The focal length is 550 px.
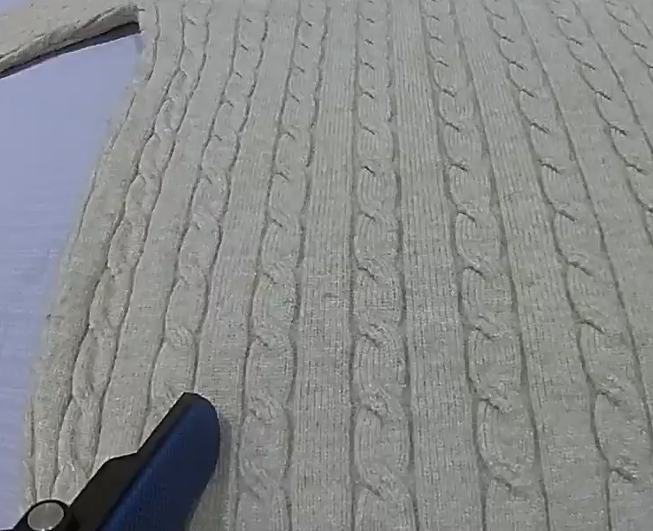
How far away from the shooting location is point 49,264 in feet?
0.536

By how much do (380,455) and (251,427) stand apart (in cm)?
2.9

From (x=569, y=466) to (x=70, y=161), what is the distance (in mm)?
196

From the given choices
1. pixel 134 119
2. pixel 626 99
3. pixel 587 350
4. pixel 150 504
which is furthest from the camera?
pixel 134 119

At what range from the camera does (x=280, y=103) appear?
0.614 feet

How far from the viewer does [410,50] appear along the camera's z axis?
199 mm

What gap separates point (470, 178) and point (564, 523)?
97mm

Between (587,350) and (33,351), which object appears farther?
(33,351)

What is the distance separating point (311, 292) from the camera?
0.449ft

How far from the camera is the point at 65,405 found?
124mm

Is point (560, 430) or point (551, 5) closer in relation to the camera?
point (560, 430)

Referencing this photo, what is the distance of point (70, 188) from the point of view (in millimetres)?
186

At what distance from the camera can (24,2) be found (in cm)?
34.1

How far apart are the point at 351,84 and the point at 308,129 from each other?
2.8 centimetres

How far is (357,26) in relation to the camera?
21.6 centimetres

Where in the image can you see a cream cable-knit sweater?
[449, 165]

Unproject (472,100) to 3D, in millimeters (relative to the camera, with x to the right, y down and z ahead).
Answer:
(47, -56, 174)

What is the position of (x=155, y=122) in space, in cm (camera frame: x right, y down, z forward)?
(-6.5, -5.1, 19.2)
